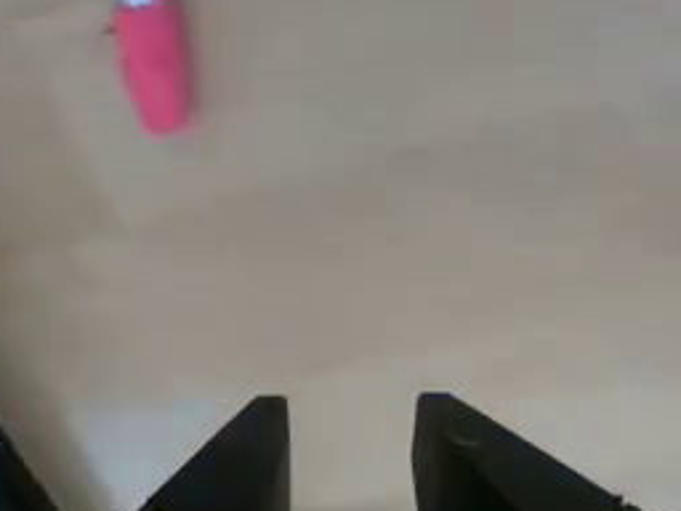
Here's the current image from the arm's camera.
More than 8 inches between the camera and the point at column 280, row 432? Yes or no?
No.
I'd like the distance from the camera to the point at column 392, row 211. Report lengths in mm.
About 172 millimetres.
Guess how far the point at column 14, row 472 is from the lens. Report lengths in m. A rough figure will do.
About 0.22 metres.
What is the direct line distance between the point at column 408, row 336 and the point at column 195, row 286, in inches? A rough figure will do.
About 2 inches.
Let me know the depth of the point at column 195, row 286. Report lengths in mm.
About 186 millimetres.
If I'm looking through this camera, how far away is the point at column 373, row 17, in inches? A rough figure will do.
About 6 inches.
